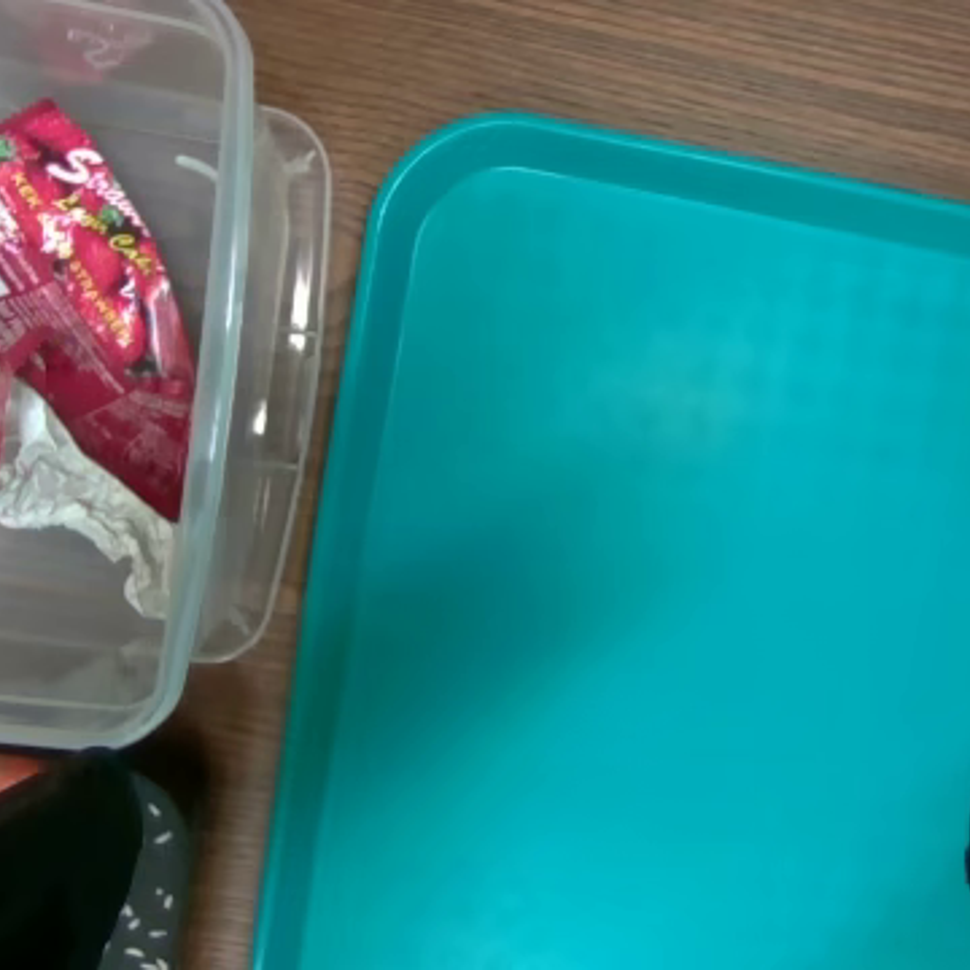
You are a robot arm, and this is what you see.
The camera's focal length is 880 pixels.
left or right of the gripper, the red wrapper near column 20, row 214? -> Hmm, left.
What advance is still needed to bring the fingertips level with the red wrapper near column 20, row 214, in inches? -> The red wrapper near column 20, row 214: 8.2 inches.
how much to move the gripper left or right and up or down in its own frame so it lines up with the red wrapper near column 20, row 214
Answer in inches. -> You'd move 6.6 inches left and 1.2 inches up.
